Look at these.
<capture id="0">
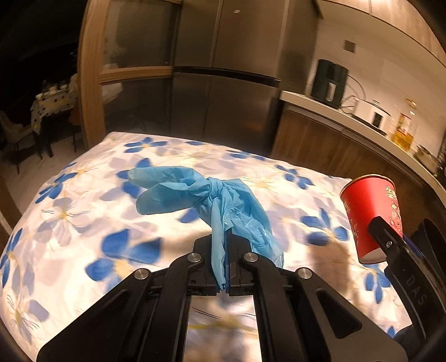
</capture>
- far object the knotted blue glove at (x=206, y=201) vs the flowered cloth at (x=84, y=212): the flowered cloth
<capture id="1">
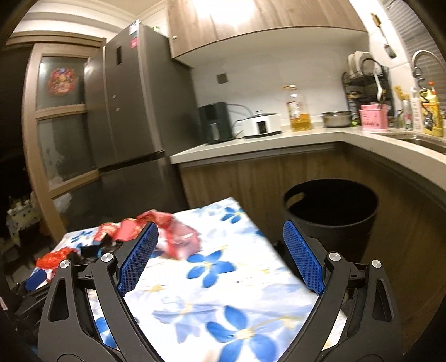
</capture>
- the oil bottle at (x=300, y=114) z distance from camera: 1002 millimetres
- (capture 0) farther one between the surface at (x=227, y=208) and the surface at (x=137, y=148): the surface at (x=137, y=148)
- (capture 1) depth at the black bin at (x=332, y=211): 387 millimetres
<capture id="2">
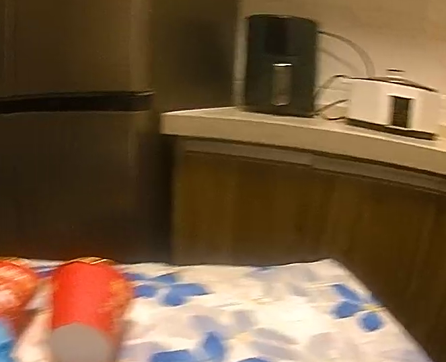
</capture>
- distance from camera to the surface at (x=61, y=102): 887 millimetres
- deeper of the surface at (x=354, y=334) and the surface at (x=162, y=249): the surface at (x=162, y=249)
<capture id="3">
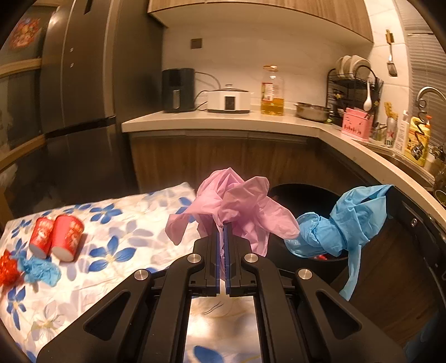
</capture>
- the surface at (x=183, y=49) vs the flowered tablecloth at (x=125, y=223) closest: the flowered tablecloth at (x=125, y=223)
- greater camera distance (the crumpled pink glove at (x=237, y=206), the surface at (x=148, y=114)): the surface at (x=148, y=114)
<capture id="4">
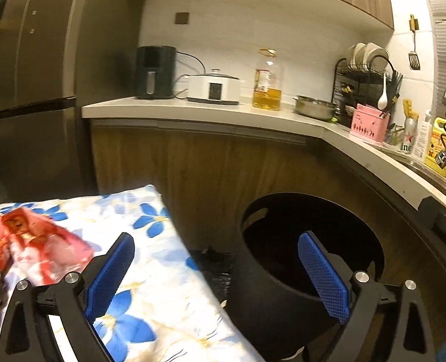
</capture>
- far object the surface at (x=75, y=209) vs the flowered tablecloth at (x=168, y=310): the surface at (x=75, y=209)
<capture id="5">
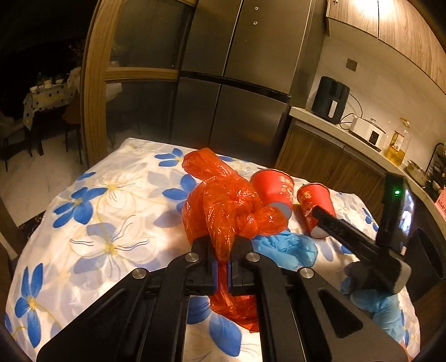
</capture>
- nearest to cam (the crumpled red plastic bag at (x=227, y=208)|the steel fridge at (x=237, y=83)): the crumpled red plastic bag
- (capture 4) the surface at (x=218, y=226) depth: 916 millimetres
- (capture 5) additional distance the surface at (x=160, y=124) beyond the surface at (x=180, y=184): 878 millimetres
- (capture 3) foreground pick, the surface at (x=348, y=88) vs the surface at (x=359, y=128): the surface at (x=359, y=128)
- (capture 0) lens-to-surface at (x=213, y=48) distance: 697 millimetres
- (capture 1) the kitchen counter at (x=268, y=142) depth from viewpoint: 811 millimetres
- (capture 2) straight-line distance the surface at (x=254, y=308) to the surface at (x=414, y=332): 635 millimetres
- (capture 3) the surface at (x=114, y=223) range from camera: 336 millimetres
